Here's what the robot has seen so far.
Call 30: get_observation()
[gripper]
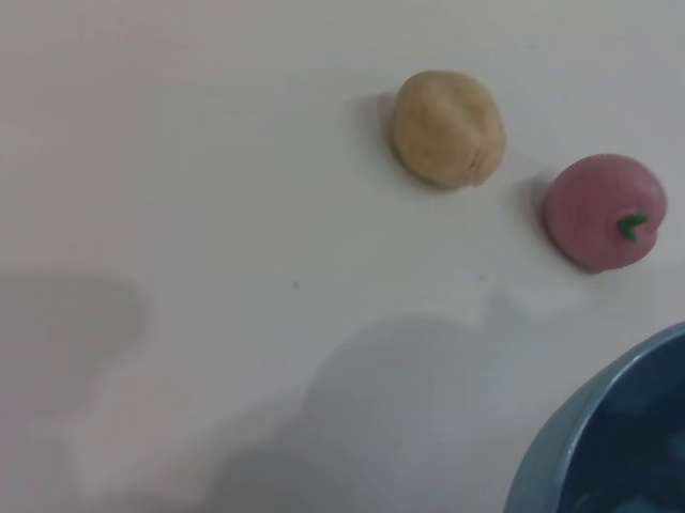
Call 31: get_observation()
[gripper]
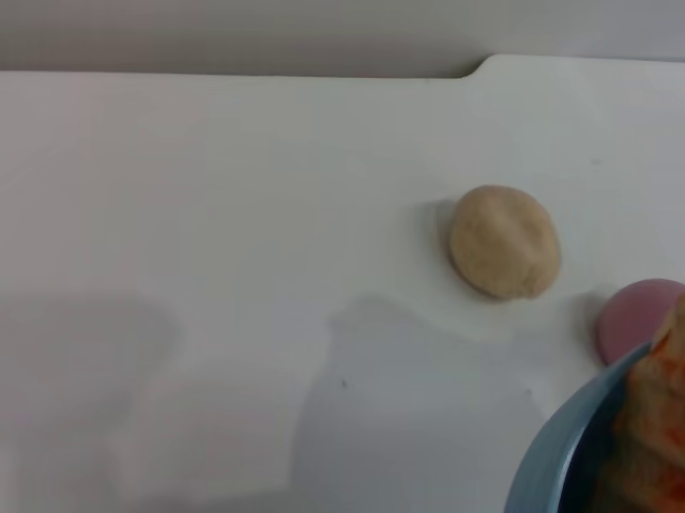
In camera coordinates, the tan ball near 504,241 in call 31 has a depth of 13 inches.
